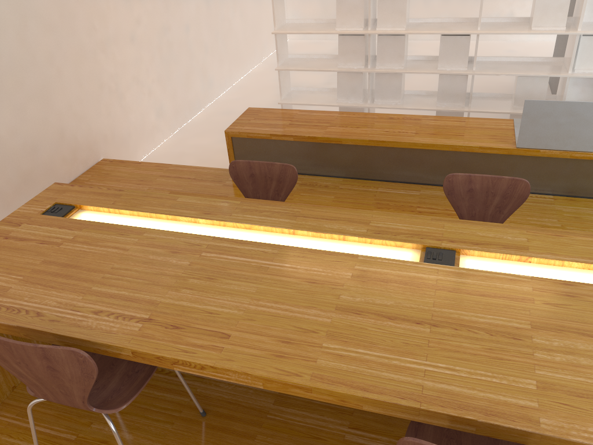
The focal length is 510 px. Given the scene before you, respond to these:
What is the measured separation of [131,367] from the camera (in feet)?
5.18

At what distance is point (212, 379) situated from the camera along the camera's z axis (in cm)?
199

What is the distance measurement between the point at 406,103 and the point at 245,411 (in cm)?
359

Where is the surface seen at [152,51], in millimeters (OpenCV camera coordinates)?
(-1440, -1706, 5138)

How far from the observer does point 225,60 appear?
670cm

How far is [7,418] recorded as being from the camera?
6.25 ft

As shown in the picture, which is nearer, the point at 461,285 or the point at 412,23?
the point at 461,285

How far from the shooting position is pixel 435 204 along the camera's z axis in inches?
139

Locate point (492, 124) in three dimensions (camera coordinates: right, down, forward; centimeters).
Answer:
(144, -72, 378)

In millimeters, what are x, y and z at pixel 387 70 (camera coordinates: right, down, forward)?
(800, -1342, 4535)

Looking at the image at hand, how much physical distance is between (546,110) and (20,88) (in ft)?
11.8

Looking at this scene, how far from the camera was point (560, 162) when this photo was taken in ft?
11.2

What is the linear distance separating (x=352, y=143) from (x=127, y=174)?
1897 mm

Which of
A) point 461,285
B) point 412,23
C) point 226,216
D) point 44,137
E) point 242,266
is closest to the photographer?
point 461,285

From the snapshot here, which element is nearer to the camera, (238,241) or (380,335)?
(380,335)

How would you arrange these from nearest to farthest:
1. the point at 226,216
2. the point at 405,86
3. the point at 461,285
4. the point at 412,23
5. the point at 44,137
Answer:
the point at 461,285 < the point at 226,216 < the point at 44,137 < the point at 412,23 < the point at 405,86

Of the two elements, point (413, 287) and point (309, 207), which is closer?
point (413, 287)

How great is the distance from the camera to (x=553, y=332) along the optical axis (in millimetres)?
1272

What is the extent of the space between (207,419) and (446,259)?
39.9 inches

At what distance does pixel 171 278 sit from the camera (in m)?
1.56

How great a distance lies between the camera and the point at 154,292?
1508 mm

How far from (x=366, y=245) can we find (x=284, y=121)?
262 cm

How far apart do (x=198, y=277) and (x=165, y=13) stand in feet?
14.8
